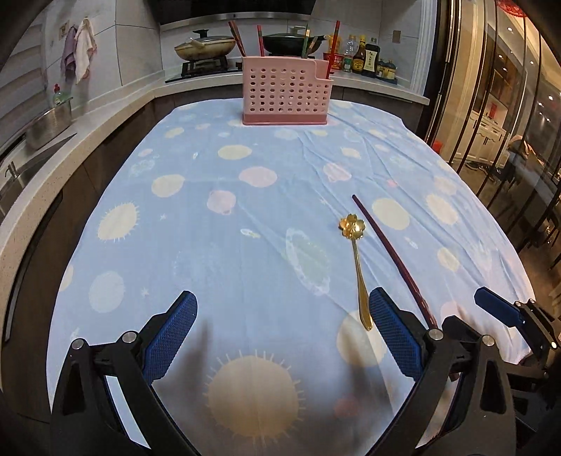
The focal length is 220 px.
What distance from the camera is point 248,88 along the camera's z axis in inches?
13.77

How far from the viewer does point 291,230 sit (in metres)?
0.22

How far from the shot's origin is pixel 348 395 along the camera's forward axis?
113mm

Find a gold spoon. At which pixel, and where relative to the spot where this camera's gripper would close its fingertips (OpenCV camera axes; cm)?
(356, 258), offset (7.2, -0.6, 6.5)

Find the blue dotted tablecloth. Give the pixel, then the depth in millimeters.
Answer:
[245, 196], 247 millimeters

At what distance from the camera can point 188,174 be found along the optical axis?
0.28 meters

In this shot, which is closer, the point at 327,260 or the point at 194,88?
the point at 327,260

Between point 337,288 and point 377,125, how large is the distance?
0.48m

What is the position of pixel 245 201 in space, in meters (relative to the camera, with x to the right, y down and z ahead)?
(-0.040, -0.030, 0.241)

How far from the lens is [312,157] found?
12.47 inches

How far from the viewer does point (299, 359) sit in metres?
0.13

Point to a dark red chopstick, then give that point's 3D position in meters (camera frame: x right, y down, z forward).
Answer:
(392, 254), at (0.114, 0.027, 0.199)

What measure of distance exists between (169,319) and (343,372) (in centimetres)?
12.2

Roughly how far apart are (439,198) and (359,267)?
8.53 inches

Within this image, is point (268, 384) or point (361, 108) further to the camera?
point (361, 108)

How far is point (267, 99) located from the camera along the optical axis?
1.219 ft

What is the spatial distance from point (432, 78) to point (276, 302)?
133.4cm

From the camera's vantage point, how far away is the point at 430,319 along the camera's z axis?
0.15 m

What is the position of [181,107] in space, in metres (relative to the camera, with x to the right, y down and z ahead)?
(-0.287, -0.346, 0.505)

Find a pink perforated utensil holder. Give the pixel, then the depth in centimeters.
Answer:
(286, 92), 36.4 centimeters

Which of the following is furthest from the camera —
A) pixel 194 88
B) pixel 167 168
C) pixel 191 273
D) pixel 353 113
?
pixel 194 88
